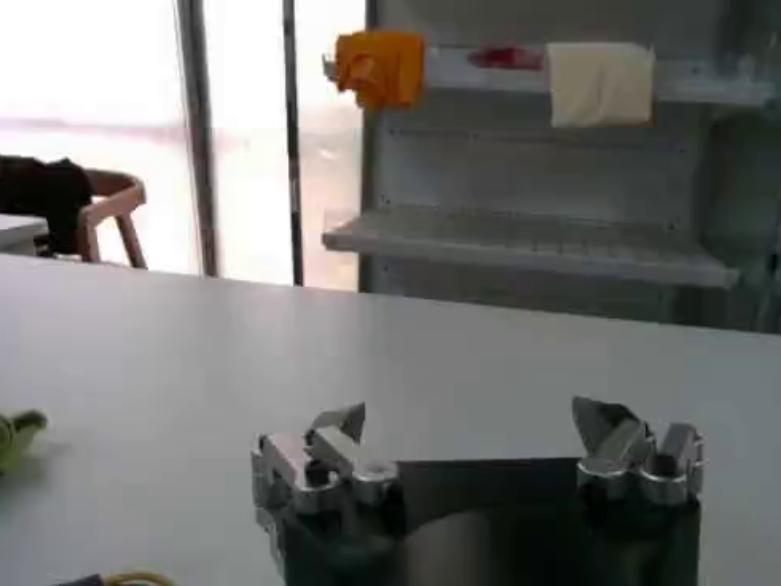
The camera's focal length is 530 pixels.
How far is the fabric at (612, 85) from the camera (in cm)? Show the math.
Physical span ≈ 19.4 cm
Opposite edges: (550, 85), (652, 85)
Span in pixels = 652 − 550 = 102 px
Distance from the camera = focal length × physical span / span in pixels = 530 × 19.4 / 102 = 100.8 cm
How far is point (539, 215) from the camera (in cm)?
147.8
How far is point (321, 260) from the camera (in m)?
1.81
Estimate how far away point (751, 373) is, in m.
0.50
